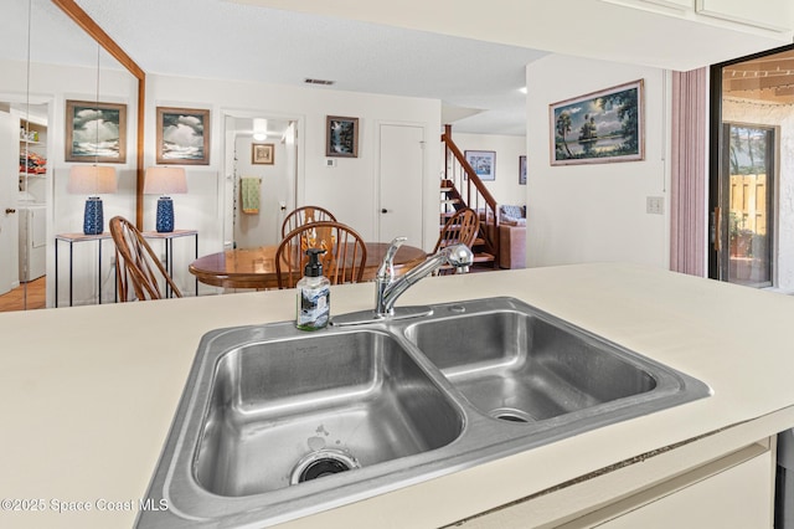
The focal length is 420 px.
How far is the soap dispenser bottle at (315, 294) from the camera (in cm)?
90.3
